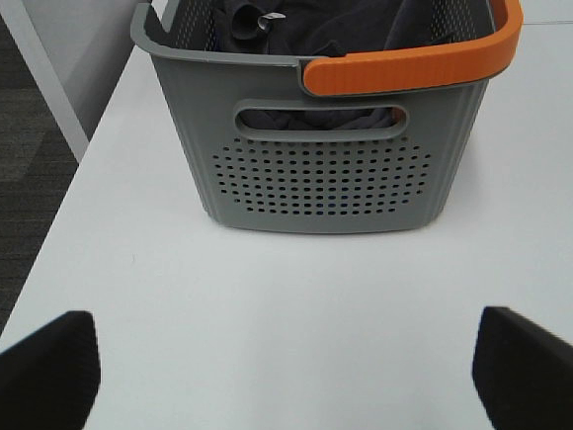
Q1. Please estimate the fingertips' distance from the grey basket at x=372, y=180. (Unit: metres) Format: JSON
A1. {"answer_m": 0.282}

